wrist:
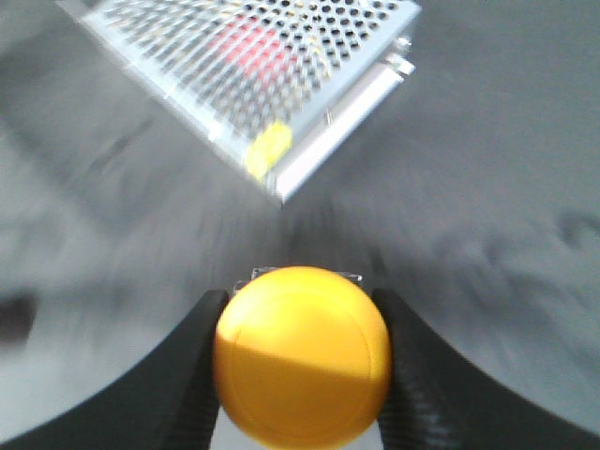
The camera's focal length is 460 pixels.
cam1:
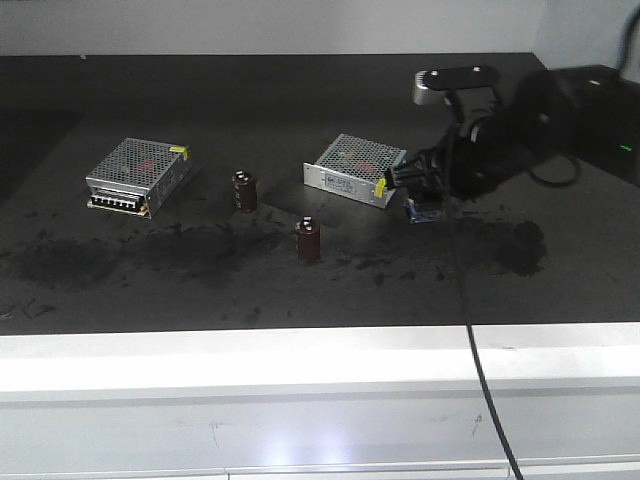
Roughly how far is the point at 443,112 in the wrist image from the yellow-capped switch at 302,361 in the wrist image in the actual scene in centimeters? 19.6
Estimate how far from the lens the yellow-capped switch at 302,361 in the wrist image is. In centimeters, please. 9.8
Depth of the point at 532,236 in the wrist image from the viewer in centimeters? 23.2
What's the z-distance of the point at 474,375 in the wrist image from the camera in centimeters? 7.9
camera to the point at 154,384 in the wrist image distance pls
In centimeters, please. 7.6
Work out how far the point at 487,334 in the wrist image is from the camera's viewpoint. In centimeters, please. 21.8
